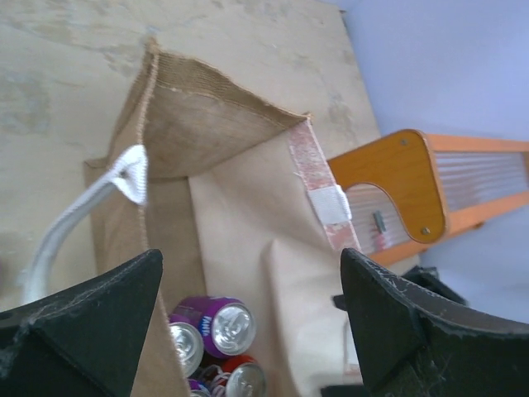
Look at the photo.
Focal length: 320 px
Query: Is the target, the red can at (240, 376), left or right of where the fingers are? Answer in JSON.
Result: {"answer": "left"}
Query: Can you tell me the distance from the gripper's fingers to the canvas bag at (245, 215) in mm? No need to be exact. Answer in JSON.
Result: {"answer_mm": 258}
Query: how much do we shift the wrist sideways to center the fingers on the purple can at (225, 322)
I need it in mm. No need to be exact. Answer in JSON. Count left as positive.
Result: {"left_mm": 39}
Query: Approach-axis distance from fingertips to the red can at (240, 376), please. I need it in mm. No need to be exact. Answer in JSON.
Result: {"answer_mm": 10}
